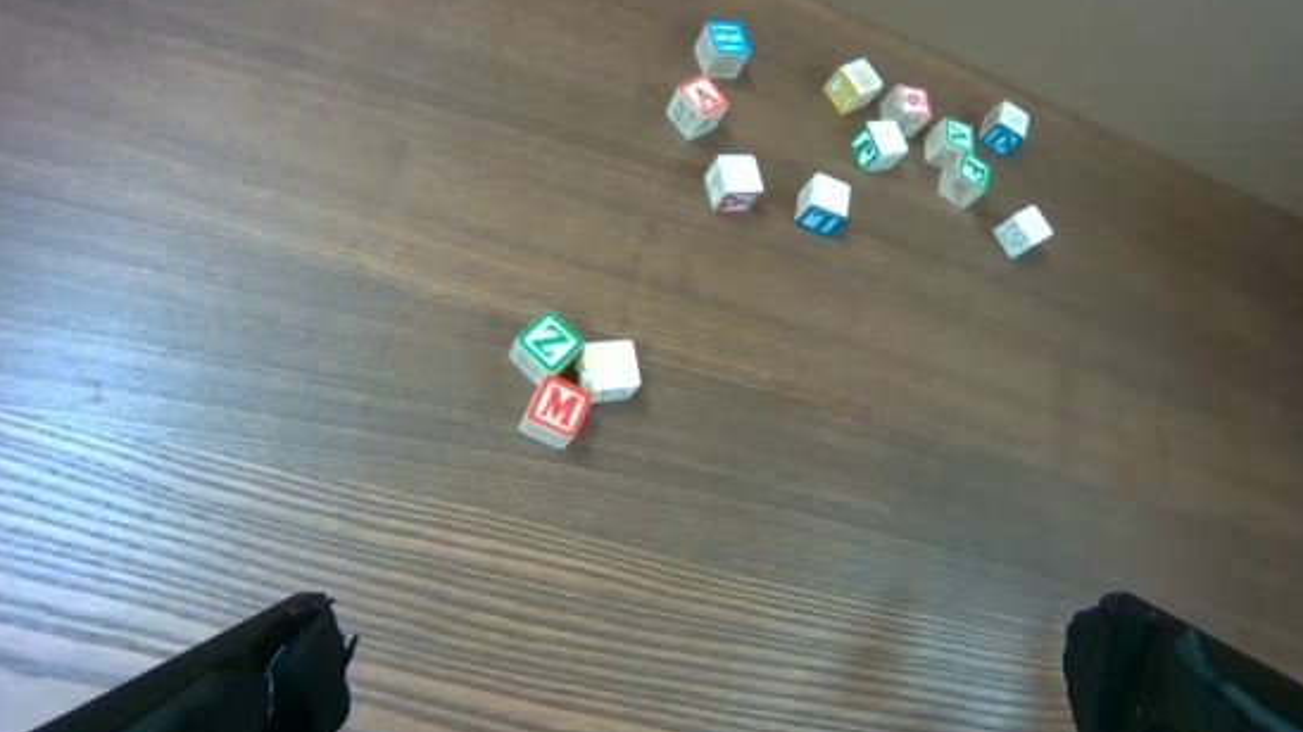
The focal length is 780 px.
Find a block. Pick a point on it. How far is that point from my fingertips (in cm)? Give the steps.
Where the fingertips would meet: at (712, 633), depth: about 9.5 cm
Block: at (821, 217), depth: about 57.3 cm
Ahead = object depth - fingertip depth = 57.3 - 9.5 = 47.8 cm
Right of the fingertips: about 7.6 cm
Down from the fingertips: about -14.0 cm
Total distance = sqrt(ahead^2 + right^2 + down^2) = sqrt(47.8^2 + 7.6^2 + (-14.0)^2) = 50.4 cm
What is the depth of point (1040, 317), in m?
0.649
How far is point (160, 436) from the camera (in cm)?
38.7
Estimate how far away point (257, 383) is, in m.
0.412
